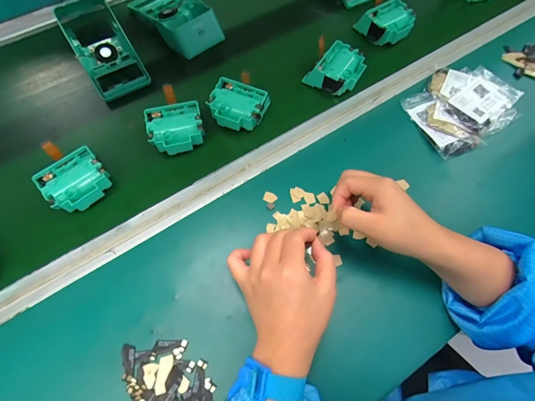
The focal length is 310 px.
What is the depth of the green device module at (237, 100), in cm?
45.8
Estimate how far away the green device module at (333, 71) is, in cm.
49.1
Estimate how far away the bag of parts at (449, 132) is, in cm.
48.6
